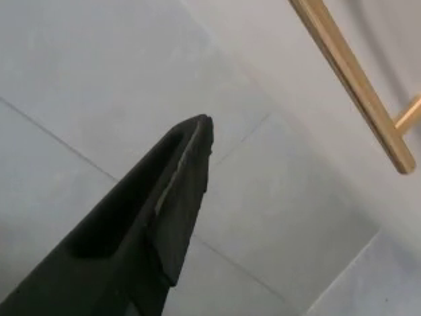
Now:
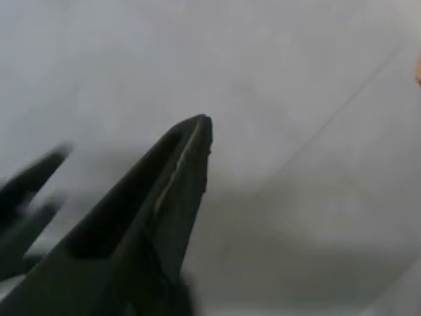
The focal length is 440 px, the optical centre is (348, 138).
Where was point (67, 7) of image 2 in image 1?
out of view
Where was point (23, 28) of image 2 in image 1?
out of view
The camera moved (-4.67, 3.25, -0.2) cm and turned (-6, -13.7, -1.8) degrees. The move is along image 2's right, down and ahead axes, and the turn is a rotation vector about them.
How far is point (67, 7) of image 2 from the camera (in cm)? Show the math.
Match in image 1: out of view, so can't triangulate
Estimated depth ≈ 43.7 cm
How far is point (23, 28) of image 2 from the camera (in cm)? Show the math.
Match in image 1: out of view, so can't triangulate
Estimated depth ≈ 43.5 cm
